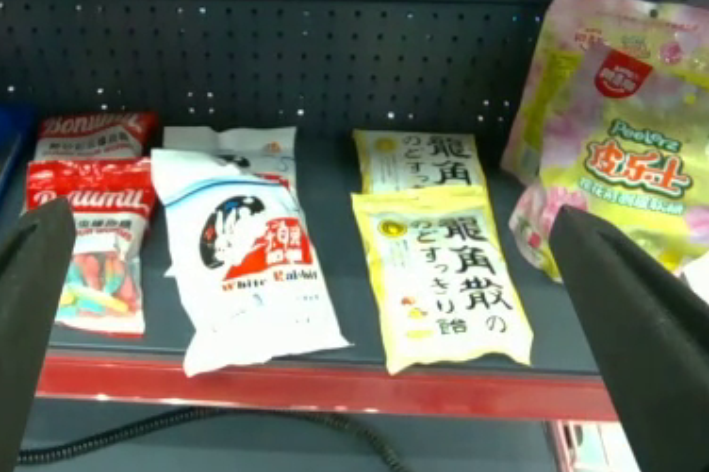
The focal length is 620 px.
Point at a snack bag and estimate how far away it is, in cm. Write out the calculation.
Pixel: (244, 255)
Endpoints: (233, 165), (267, 360)
Apparent size = sqrt((267 - 233)^2 + (360 - 165)^2) = 198 px
Physical size ≈ 16.1 cm
Depth = focal length * physical size / apparent size = 620 * 16.1 / 198 = 50.4 cm
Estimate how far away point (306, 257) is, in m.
0.49
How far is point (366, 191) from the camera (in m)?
0.56
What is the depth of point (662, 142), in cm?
43.6
